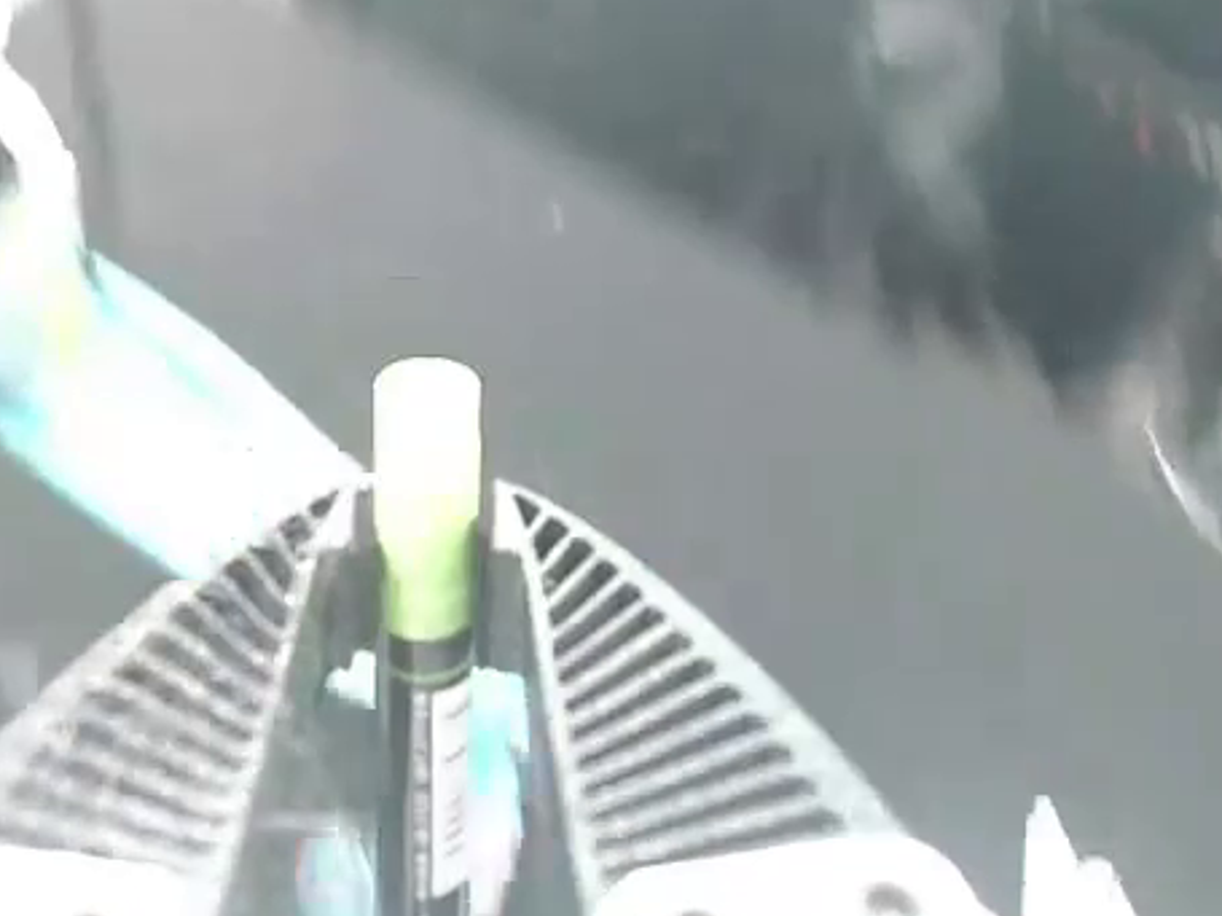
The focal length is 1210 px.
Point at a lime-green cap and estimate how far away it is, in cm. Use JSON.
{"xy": [423, 396], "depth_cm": 12.0}
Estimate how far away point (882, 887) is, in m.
0.08
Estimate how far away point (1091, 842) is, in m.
0.35
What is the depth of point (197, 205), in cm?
45.6
